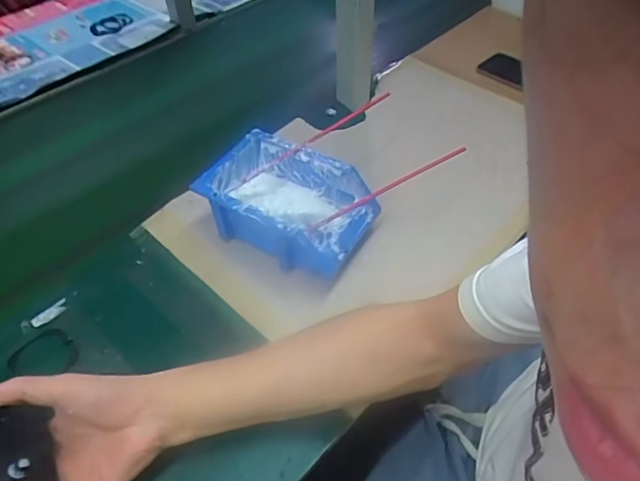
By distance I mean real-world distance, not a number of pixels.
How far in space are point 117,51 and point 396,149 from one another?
57.9 cm

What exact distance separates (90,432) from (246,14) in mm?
987

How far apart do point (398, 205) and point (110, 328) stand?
35.8cm

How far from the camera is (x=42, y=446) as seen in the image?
1.299 feet

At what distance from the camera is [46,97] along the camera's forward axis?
2.651 feet

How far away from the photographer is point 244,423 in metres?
0.407

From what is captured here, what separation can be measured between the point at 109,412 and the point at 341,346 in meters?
0.188

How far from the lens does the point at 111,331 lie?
51.0 centimetres

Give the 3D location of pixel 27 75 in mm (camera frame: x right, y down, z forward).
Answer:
(-519, -292, 861)

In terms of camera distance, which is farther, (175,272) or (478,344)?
(175,272)

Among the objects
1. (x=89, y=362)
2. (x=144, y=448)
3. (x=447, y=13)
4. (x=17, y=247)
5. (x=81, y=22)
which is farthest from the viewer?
(x=447, y=13)

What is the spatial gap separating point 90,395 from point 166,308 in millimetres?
153

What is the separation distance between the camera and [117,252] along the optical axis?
0.577 m

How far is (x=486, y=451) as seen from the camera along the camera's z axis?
0.529m

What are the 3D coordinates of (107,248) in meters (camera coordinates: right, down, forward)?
(-0.256, 0.010, 0.585)

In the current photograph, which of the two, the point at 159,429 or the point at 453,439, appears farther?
the point at 453,439

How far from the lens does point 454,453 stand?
56.1 cm

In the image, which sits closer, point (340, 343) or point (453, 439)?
point (340, 343)

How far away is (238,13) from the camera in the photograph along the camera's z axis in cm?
111.0

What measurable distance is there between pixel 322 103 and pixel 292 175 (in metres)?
0.481

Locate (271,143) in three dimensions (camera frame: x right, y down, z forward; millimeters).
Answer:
(-59, -118, 588)

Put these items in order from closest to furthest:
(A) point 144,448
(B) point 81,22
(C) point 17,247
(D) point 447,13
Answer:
(A) point 144,448 → (C) point 17,247 → (B) point 81,22 → (D) point 447,13

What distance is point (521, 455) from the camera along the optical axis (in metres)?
0.486
